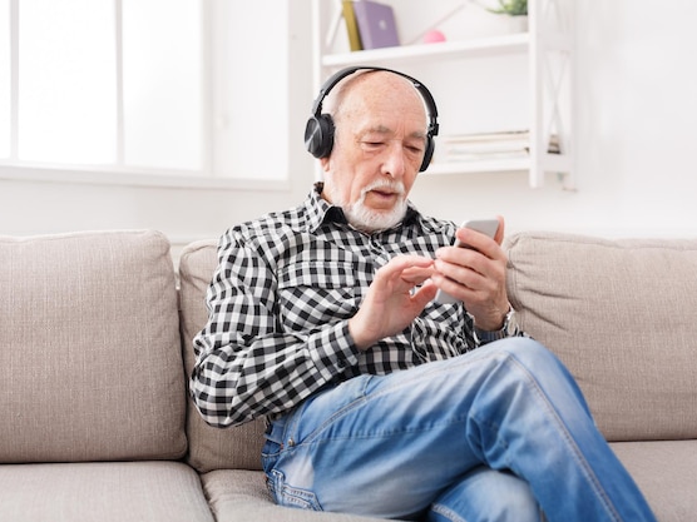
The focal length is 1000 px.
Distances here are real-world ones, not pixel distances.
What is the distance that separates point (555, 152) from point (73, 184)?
1.50 metres

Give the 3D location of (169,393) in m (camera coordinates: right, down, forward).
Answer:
(-0.33, 0.24, 1.84)

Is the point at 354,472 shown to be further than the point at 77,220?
No

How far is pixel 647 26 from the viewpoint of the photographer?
3.14 m

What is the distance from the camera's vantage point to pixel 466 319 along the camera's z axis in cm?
193

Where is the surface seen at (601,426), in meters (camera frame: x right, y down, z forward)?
(0.50, 0.33, 1.96)

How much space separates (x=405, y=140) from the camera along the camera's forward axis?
6.19 ft

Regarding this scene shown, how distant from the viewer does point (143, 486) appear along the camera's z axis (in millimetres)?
1631

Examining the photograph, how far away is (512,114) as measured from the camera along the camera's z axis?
11.0ft

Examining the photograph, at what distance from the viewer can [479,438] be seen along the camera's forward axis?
1.38 meters

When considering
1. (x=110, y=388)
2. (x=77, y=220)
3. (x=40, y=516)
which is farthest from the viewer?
(x=77, y=220)

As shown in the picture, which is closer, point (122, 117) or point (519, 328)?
point (519, 328)

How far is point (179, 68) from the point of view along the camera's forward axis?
134 inches

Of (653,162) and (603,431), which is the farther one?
(653,162)

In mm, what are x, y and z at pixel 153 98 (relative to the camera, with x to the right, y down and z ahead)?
(-649, -543, 3335)

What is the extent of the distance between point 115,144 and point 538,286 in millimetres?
1604

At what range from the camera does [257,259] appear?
180 cm

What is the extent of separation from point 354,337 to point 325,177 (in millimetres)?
474

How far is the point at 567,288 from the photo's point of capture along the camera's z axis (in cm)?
203

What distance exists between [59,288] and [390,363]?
0.62m

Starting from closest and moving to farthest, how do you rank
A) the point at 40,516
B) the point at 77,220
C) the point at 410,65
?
the point at 40,516
the point at 77,220
the point at 410,65

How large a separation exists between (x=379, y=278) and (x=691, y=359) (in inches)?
32.1

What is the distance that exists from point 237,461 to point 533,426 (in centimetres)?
73
